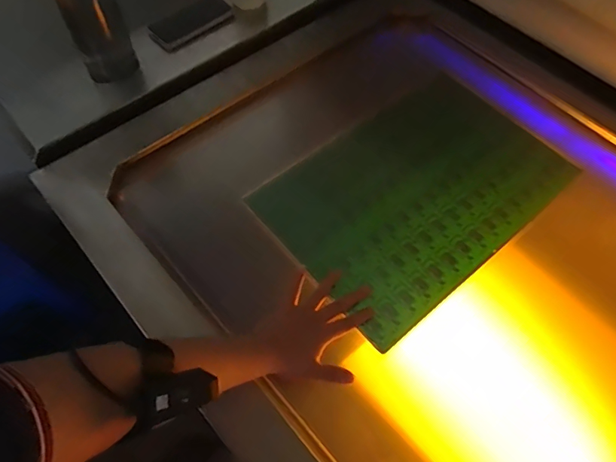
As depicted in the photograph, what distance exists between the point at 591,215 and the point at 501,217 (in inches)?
14.44

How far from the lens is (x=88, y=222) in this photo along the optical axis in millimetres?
665

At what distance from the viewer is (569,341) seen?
0.930m

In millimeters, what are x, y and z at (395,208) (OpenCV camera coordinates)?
(140, -36, 734)

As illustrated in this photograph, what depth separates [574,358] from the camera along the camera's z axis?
2.998 ft

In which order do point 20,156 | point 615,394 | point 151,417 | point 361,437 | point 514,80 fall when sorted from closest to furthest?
1. point 151,417
2. point 361,437
3. point 615,394
4. point 514,80
5. point 20,156

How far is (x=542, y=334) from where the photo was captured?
0.964 meters

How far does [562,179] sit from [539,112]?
0.929 feet

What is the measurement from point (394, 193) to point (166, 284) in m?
0.382

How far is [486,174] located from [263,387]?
1.681 ft

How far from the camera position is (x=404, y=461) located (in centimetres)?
57.5

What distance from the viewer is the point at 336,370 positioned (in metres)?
0.591

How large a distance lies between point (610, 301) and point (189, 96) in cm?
89.4

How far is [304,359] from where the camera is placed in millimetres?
587

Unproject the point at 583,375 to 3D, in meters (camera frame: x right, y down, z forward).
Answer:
(0.537, 0.283, 0.895)

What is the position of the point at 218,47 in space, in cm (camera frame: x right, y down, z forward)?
(-17.0, -34.7, 86.7)

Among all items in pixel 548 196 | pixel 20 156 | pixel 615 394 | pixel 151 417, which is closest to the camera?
pixel 151 417

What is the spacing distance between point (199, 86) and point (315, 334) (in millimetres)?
484

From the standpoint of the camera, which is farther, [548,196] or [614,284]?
[614,284]

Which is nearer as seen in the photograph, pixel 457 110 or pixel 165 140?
pixel 165 140

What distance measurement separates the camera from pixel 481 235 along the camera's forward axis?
710 mm

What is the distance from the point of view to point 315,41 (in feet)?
2.933

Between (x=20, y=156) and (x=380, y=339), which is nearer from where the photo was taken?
(x=380, y=339)
